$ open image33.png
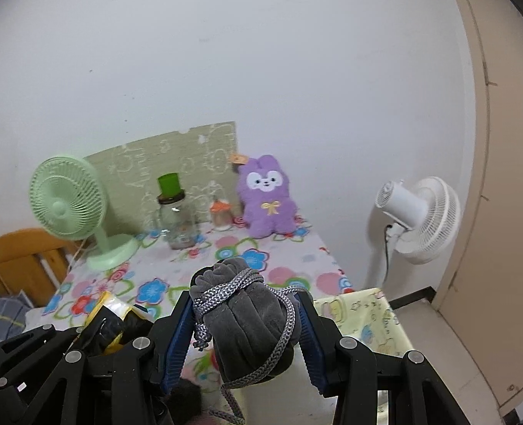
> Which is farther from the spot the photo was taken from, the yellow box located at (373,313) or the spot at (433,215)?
the spot at (433,215)
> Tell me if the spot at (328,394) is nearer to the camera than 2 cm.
no
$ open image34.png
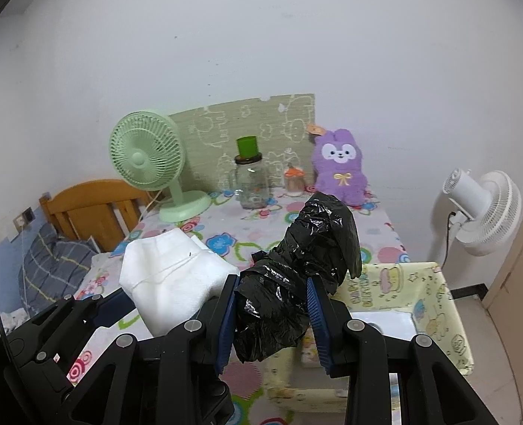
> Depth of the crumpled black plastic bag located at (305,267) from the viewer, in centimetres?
11.5 cm
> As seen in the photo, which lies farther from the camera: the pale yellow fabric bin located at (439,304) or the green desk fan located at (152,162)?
the green desk fan
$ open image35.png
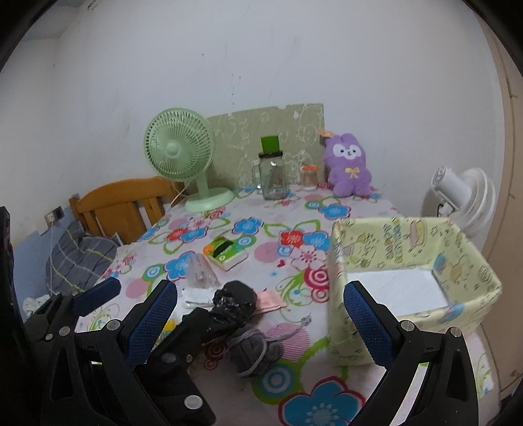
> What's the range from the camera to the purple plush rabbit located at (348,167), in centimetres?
52.8 cm
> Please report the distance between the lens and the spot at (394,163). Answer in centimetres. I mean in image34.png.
62.8 cm
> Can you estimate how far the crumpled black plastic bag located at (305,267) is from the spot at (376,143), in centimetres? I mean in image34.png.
63.8 cm
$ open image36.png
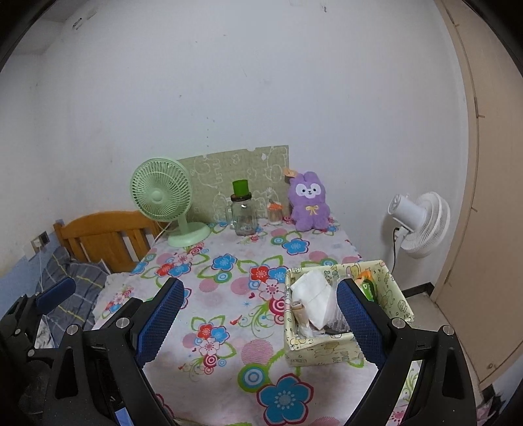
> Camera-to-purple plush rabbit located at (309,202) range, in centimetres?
67.1 cm
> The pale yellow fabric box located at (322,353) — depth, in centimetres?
23.6 cm
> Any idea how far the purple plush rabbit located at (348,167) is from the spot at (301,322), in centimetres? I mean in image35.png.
46.0 cm
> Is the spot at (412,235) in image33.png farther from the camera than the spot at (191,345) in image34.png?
yes
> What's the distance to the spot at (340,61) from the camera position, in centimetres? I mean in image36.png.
54.0 cm
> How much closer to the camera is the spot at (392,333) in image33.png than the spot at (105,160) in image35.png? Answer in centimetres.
55.1 cm
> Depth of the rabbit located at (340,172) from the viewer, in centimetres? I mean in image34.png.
54.6 cm
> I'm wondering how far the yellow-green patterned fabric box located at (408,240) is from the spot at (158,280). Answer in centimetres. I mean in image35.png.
42.7 cm
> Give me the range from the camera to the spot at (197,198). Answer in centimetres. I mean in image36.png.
80.3 cm
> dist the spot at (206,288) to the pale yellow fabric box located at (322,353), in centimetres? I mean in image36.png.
33.0 cm
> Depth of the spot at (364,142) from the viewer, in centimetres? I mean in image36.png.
68.3 cm
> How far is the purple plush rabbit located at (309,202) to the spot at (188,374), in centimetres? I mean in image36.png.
60.5 cm
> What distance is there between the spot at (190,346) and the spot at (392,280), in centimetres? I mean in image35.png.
27.6 cm
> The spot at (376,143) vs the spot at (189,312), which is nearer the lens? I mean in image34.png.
the spot at (189,312)
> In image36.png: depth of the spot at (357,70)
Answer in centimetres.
54.9 cm
